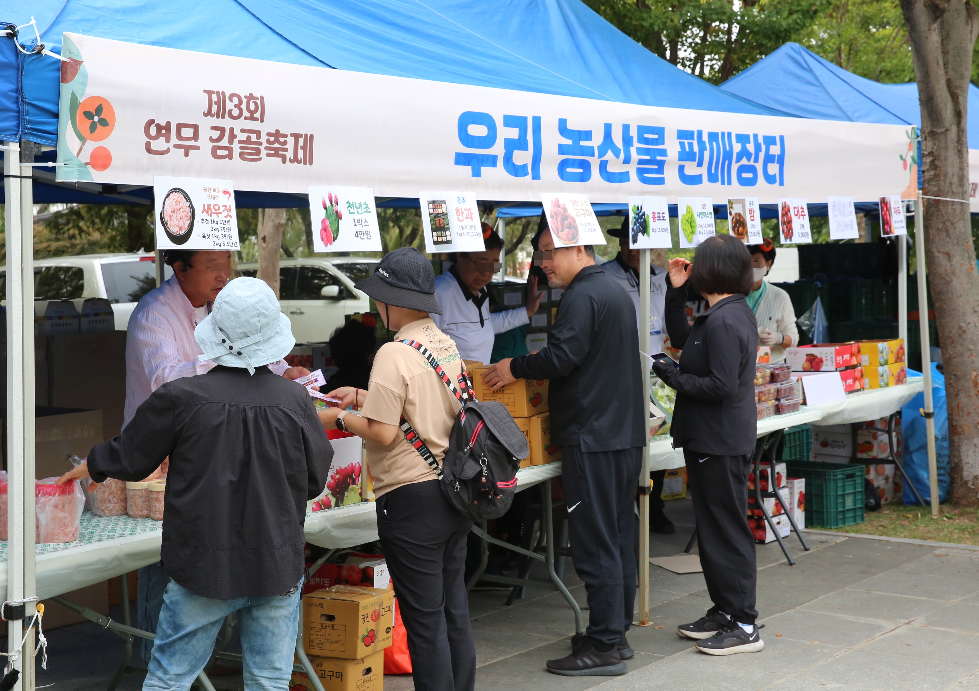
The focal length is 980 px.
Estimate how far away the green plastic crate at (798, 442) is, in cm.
771.5
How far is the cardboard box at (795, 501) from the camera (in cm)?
696.5
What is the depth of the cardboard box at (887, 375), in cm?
716.0
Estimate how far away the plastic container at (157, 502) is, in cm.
339.6
